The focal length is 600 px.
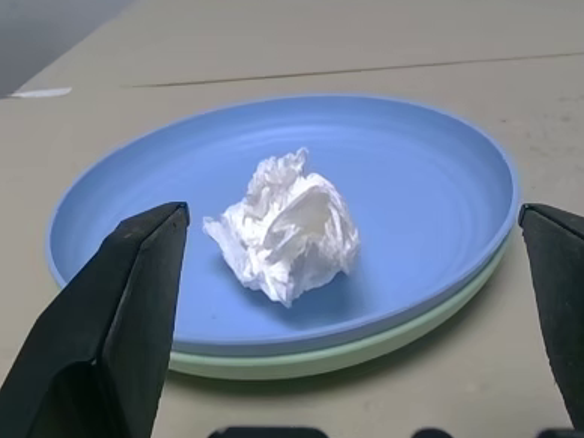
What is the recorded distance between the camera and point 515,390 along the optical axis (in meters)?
0.193

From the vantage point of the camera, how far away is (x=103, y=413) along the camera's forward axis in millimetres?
84

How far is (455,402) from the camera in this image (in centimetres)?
19.3

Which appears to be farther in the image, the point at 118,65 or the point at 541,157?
the point at 118,65

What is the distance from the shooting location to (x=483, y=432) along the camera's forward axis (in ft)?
0.596

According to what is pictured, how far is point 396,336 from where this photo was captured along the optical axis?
18.7 cm

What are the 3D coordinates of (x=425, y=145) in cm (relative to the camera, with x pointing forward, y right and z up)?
(29.7, 6.8, 3.8)

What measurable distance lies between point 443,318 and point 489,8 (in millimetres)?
506

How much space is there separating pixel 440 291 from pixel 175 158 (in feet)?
0.629

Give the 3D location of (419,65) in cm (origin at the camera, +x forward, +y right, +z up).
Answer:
(48.2, 10.5, 12.7)

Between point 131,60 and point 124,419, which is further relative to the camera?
point 131,60

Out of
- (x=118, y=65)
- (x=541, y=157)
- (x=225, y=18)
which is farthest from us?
(x=225, y=18)

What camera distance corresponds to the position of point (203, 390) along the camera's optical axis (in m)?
0.213

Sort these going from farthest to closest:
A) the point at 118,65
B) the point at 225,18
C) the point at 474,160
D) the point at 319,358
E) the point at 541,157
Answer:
the point at 225,18 > the point at 118,65 > the point at 541,157 > the point at 474,160 > the point at 319,358

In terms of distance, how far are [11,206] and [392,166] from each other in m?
0.230

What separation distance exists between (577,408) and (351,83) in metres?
0.394

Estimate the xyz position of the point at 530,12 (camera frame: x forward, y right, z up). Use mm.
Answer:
(568, 236, 204)

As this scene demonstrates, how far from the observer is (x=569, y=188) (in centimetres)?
29.1

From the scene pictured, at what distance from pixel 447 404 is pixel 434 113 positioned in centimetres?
15.9

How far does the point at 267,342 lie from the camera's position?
182 millimetres

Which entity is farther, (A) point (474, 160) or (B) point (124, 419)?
(A) point (474, 160)

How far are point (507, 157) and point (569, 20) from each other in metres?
0.364

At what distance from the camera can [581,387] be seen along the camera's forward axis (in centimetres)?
9.6
